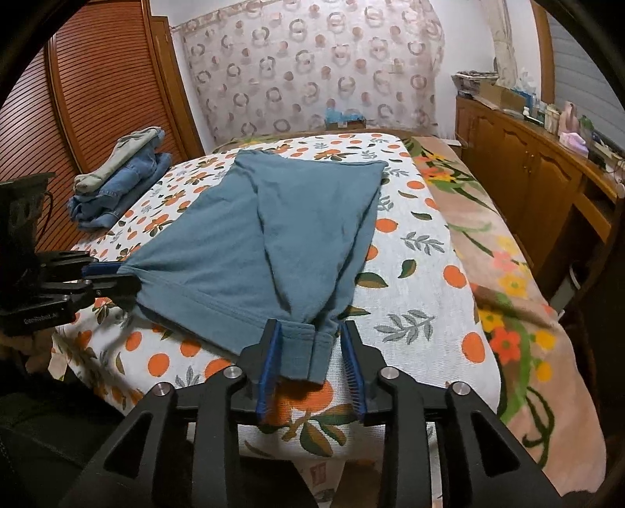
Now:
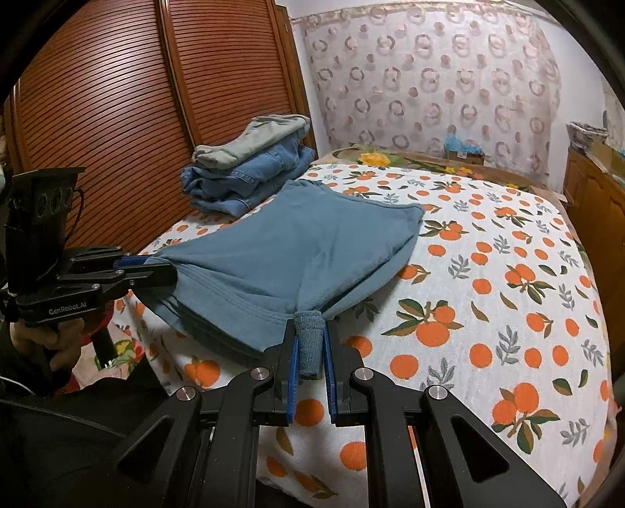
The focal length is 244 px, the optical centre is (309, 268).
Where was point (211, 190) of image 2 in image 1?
[88, 211]
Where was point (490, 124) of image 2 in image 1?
[369, 90]
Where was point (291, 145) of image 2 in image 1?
[146, 155]
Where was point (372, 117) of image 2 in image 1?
[251, 109]
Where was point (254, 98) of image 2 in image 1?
[132, 116]
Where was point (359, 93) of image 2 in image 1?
[237, 89]
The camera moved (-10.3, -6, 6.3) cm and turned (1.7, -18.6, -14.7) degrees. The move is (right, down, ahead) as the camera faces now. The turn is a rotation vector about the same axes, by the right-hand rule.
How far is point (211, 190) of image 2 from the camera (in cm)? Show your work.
Match in image 1: (88, 211)
Lens distortion: too large to triangulate
Depth ≈ 37.6 cm
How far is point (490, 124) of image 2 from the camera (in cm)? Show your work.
Match in image 1: (369, 90)
Lens distortion: too large to triangulate
Depth ≈ 124.9 cm
